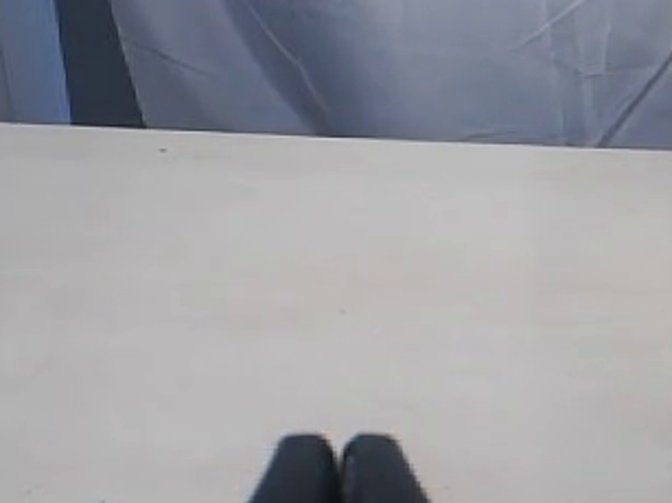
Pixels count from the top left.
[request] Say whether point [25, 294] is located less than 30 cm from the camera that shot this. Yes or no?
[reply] no
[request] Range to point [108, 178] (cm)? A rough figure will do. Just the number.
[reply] 65
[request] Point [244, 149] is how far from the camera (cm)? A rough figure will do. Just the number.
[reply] 69
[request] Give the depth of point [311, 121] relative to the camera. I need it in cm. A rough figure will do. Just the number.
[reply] 96
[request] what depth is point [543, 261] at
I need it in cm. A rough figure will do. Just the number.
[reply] 56
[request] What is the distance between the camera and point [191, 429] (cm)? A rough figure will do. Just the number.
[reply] 44
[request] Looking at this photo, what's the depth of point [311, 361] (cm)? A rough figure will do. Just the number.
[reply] 48
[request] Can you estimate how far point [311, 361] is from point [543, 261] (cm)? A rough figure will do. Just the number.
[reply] 15
